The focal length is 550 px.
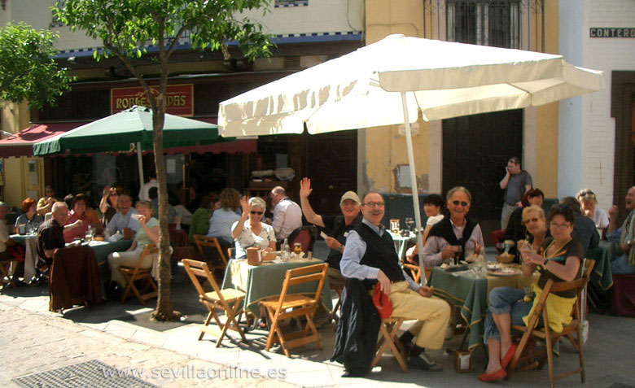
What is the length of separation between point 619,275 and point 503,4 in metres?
6.60

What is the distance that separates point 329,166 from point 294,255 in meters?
6.16

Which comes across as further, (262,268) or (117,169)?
(117,169)

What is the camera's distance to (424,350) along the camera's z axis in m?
4.76

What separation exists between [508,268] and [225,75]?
8662 millimetres

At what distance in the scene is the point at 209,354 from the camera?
16.9 feet

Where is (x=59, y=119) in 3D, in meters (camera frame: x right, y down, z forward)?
(-6.53, -1.87, 13.91)

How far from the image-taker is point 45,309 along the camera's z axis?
697 cm

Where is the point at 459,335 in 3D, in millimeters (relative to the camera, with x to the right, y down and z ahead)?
(1420, 1415, 5504)

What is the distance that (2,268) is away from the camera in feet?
26.3

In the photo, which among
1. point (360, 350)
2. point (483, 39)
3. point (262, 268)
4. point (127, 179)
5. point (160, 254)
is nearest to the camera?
point (360, 350)

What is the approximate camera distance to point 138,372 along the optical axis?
4.74m

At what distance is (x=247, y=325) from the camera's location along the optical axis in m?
6.02

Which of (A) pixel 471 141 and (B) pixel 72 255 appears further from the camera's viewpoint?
(A) pixel 471 141

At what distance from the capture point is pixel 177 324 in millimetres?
6223

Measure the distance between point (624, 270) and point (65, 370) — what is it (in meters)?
6.02

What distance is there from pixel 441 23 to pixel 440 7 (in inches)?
12.4

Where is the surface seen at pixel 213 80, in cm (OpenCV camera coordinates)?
(-233, -256, 1236)

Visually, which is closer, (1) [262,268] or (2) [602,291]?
(1) [262,268]

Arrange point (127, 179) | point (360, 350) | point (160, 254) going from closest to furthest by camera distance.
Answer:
point (360, 350) → point (160, 254) → point (127, 179)

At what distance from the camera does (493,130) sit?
11039mm

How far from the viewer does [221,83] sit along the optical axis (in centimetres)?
1237

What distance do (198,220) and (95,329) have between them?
253 cm
